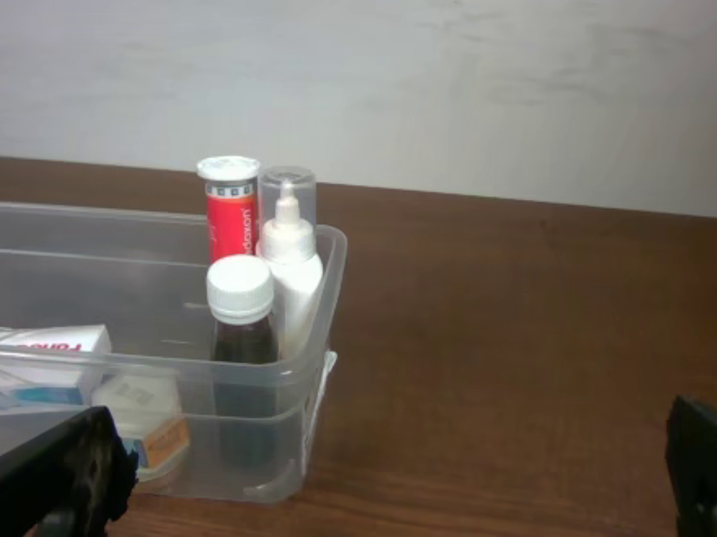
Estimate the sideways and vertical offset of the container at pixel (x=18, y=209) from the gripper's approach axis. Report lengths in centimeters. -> Left 22.5 cm; down 4.8 cm.
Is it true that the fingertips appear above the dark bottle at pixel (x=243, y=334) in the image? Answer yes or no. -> No.
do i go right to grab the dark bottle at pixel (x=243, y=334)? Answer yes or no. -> No.
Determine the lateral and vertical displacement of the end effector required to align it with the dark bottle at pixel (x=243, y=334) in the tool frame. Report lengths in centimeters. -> Left 6.2 cm; down 7.4 cm.
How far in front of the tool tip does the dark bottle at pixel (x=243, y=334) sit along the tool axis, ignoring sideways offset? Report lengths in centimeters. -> 14.0 cm.
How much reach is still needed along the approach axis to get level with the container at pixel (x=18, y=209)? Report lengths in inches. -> 9.3 in.
